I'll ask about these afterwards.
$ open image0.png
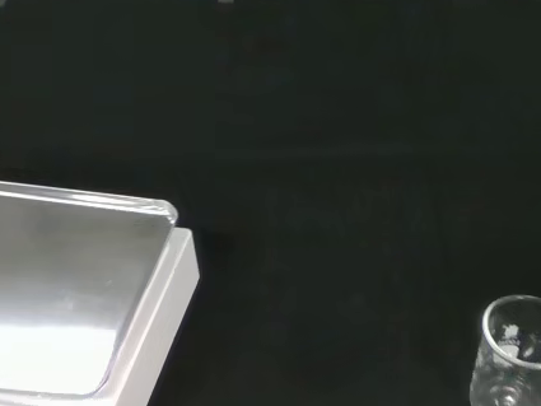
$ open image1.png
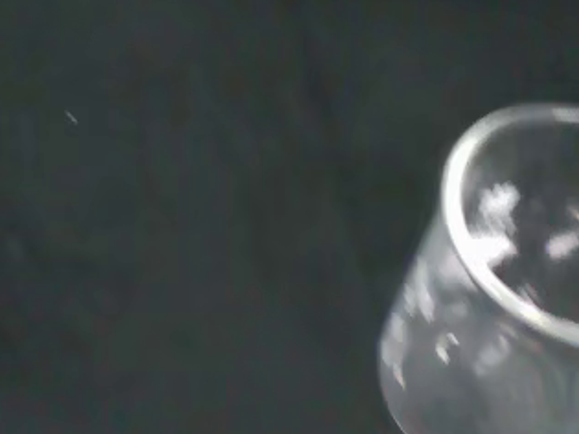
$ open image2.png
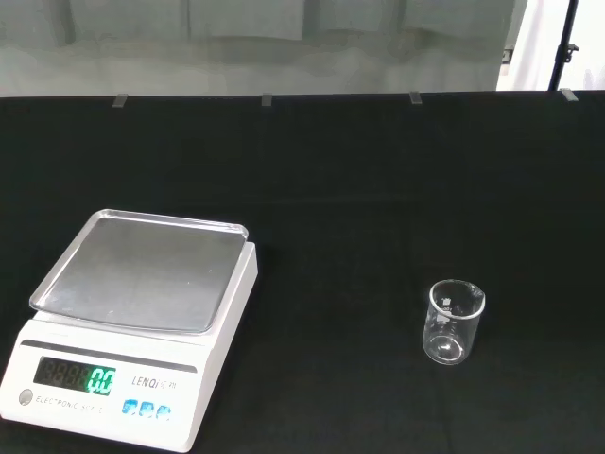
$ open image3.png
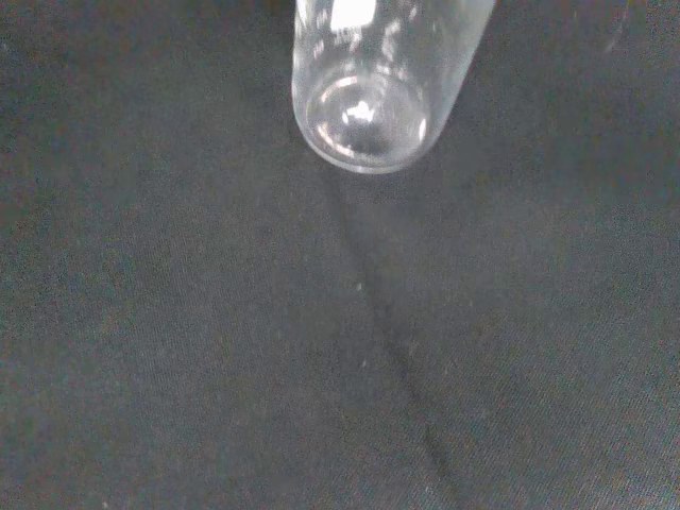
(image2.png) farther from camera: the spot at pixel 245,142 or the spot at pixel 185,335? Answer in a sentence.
Of the spot at pixel 245,142 and the spot at pixel 185,335, the one with the larger depth is the spot at pixel 245,142.
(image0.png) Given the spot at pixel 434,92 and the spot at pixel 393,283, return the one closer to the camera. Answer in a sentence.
Between the spot at pixel 434,92 and the spot at pixel 393,283, the one closer to the camera is the spot at pixel 393,283.
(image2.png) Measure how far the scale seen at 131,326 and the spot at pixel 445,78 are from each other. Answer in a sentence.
From the scale seen at 131,326 to the spot at pixel 445,78 it is 1.130 metres.
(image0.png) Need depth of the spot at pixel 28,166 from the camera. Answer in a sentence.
The distance from the camera to the spot at pixel 28,166 is 0.687 metres.
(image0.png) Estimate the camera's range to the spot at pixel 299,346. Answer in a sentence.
Relative to the camera, the spot at pixel 299,346 sits at a depth of 0.528 metres.
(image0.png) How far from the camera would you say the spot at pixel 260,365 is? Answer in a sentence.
The spot at pixel 260,365 appears at a camera distance of 0.518 metres.
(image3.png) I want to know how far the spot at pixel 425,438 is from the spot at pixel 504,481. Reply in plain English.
Straight-line distance, the spot at pixel 425,438 to the spot at pixel 504,481: 0.022 metres.
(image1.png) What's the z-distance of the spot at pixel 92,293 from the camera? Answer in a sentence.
The camera depth at the spot at pixel 92,293 is 0.276 metres.
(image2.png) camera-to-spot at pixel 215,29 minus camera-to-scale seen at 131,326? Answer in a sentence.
The extra depth of the spot at pixel 215,29 over the scale seen at 131,326 is 0.752 metres.
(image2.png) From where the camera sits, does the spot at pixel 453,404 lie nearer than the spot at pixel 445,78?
Yes.
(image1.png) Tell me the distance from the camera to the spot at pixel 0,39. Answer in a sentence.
In camera coordinates, the spot at pixel 0,39 has a depth of 0.317 metres.
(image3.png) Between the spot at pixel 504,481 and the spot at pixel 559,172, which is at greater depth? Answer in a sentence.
Of the spot at pixel 504,481 and the spot at pixel 559,172, the more remote from the camera is the spot at pixel 559,172.
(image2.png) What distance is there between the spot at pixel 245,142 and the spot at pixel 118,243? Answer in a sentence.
The estimated distance from the spot at pixel 118,243 to the spot at pixel 245,142 is 0.350 metres.
